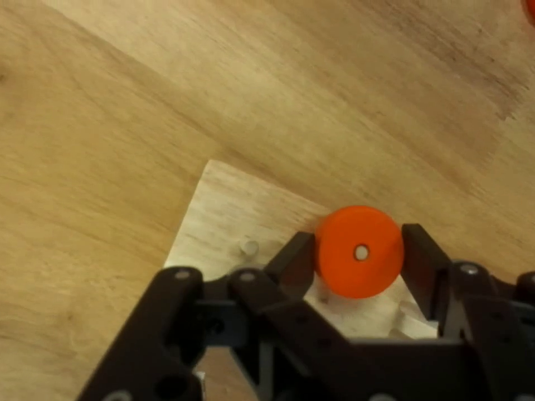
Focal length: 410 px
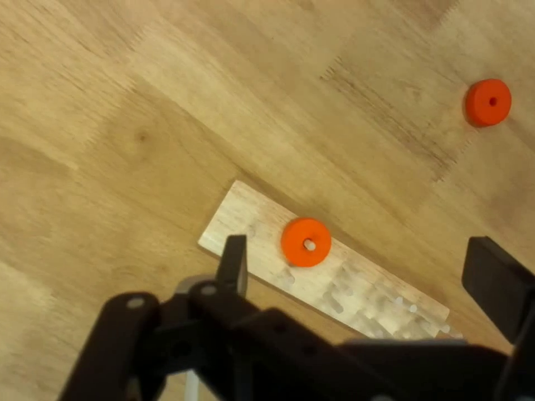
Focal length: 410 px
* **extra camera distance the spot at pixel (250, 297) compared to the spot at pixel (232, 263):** 175 mm
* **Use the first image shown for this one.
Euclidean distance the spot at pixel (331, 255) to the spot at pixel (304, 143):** 54 mm
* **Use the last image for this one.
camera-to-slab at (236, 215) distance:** 291 mm
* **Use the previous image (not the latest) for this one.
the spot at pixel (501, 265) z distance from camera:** 211 mm
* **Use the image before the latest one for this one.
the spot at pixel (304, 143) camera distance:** 183 mm
